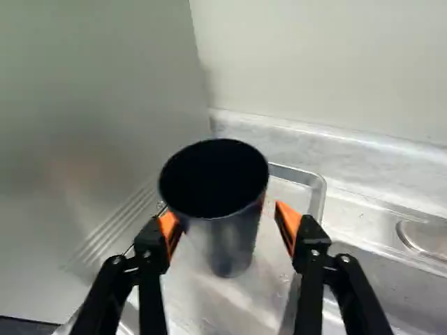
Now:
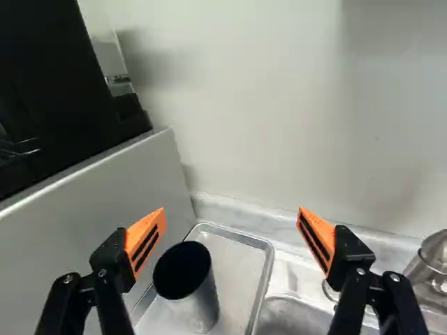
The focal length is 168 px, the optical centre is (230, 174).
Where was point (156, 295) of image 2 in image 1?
hidden
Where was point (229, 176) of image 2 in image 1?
[269, 75]
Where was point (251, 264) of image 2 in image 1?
[292, 201]
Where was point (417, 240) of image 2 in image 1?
out of view
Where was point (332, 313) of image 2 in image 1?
[412, 264]
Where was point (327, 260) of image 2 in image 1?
on the gripper
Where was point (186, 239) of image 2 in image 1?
hidden
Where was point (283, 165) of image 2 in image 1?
[373, 39]
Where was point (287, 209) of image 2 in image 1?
[352, 128]
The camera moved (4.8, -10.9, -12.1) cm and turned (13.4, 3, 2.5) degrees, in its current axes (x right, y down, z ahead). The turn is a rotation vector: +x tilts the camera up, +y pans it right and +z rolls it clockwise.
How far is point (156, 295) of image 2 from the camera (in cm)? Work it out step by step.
In image 1: hidden, so can't triangulate
Depth by eye ≈ 37.7 cm
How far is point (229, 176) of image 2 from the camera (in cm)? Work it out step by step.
In image 1: (269, 75)
Lens distortion: small
Corrected for the turn = (269, 75) rotated by (-13.4, -3, -2.5) degrees = (253, 122)
Disparity in y = 122 - 176 = -54 px
Pixels from centre = 122 - 174 = -52 px
Depth = (focal length * move down - pixels from centre * move ahead) / disparity = (168 * (-10.9) - (-52) * (-12.1)) / (-54) = (-1831.2 - 629.2) / (-54) = -2460.4 / (-54) = 45.6 cm
